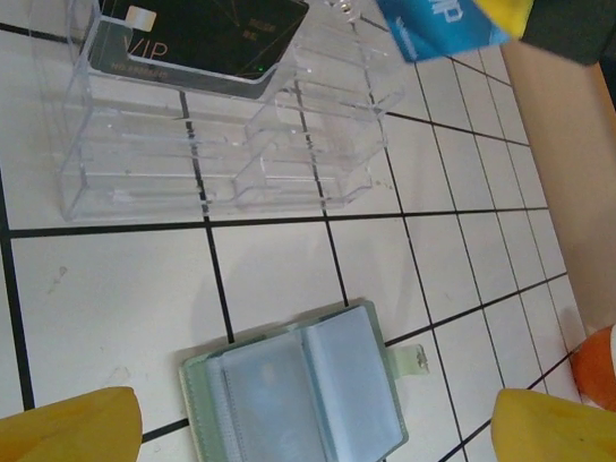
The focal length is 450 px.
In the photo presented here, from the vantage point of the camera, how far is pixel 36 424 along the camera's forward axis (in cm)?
7.2

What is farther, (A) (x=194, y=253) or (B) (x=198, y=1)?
(A) (x=194, y=253)

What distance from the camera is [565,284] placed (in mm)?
638

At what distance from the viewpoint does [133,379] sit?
205 millimetres

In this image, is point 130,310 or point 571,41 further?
point 130,310

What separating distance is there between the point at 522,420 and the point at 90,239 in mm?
195

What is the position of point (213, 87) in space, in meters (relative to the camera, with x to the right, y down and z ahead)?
(-0.046, -0.070, 0.221)

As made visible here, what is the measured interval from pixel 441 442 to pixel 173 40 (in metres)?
0.33

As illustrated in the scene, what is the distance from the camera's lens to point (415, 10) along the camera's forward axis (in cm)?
21.4

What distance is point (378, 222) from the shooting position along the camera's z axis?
1.211 feet

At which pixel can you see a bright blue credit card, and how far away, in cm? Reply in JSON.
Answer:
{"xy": [446, 19], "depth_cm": 21.4}

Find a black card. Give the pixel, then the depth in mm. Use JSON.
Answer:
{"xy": [191, 24], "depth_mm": 188}

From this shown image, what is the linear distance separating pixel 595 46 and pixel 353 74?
0.803 ft

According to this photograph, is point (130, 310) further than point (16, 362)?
Yes

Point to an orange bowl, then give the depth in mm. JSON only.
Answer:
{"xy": [610, 369], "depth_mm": 518}

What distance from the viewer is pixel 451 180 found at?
47.9 centimetres

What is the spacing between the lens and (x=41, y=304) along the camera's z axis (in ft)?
0.62

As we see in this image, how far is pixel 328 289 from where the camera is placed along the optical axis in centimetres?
30.9

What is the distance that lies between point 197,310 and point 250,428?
2.64 inches

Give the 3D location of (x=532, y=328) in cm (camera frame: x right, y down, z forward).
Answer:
(26.5, 11.6, 52.2)
